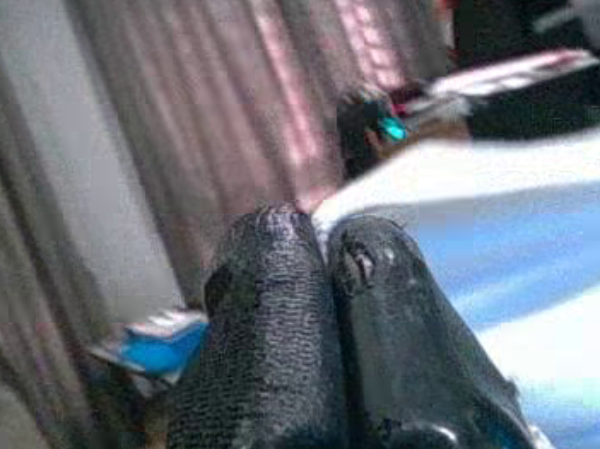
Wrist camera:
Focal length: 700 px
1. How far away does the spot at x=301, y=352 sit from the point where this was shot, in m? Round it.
About 0.07 m
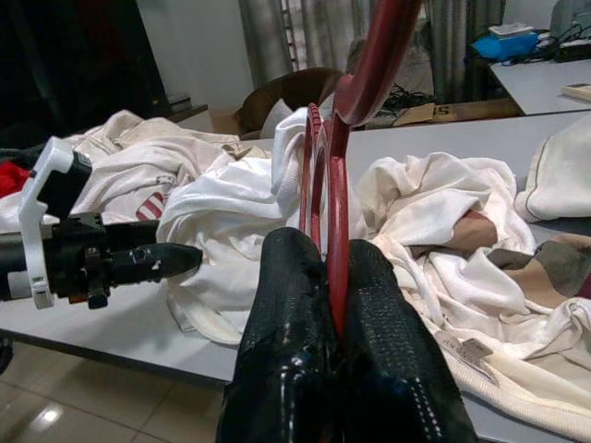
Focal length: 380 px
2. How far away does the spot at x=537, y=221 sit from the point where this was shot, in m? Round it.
About 0.39 m
